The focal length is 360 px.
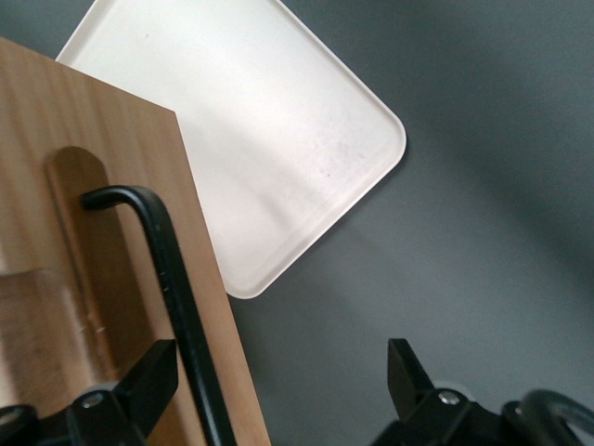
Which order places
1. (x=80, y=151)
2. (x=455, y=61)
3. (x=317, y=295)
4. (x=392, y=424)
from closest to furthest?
(x=392, y=424), (x=80, y=151), (x=455, y=61), (x=317, y=295)

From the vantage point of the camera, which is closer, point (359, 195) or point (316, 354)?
point (359, 195)

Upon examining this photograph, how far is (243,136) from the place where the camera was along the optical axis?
405 millimetres

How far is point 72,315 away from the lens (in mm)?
134

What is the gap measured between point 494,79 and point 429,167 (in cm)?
10.1

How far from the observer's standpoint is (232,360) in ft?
0.702

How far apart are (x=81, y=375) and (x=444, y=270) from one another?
0.333 meters

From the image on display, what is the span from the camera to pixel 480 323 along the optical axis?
369 millimetres

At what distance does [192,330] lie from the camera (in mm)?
138

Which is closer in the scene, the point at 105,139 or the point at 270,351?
the point at 105,139

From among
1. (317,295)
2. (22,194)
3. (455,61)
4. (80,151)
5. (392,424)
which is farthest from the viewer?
(317,295)

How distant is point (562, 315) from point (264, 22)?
16.94 inches

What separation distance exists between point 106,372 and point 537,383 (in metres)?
0.403

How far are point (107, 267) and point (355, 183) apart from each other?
0.275m

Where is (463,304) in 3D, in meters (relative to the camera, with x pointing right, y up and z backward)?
(0.169, -0.084, -0.371)

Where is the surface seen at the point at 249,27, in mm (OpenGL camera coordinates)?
(-57, 215, -390)

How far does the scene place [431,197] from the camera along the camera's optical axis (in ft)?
1.203

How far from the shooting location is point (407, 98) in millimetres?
360

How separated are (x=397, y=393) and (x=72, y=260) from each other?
0.132 meters

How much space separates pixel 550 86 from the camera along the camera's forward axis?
1.084 feet

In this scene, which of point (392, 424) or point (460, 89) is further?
point (460, 89)

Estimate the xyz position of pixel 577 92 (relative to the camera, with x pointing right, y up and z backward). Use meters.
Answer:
(0.254, 0.121, -0.326)

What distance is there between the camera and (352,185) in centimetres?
38.3
